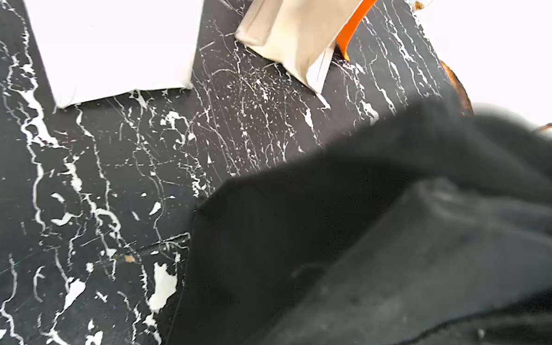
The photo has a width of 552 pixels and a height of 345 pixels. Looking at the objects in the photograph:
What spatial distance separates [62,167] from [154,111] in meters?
0.109

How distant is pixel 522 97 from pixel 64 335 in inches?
30.83

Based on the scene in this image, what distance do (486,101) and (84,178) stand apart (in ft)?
2.395

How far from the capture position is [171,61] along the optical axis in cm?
32.4

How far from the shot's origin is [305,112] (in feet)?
1.478

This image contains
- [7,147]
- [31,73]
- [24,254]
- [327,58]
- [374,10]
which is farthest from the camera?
[374,10]

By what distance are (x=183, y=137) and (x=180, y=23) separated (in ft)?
0.361

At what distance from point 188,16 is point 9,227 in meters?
0.231

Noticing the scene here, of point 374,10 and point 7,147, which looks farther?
point 374,10

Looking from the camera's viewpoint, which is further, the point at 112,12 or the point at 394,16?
the point at 394,16

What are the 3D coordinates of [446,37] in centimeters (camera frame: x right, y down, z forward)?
(36.3, -26.6, 71.7)

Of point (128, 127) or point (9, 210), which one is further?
point (128, 127)

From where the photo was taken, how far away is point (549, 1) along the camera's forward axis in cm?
57.8

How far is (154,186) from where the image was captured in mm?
319

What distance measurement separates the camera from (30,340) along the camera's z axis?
0.749ft

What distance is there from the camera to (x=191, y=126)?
0.364m

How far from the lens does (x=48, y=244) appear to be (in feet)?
0.849

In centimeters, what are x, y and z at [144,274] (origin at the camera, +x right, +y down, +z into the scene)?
(-12.6, 9.1, 28.3)

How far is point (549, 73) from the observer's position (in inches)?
23.08

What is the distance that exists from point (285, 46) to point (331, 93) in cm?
9.8

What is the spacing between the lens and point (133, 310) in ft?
0.877

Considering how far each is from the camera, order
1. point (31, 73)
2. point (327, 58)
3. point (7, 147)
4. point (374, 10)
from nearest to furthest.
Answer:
1. point (7, 147)
2. point (31, 73)
3. point (327, 58)
4. point (374, 10)

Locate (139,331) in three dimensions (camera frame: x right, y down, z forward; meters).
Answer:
(-0.124, 0.134, 0.263)
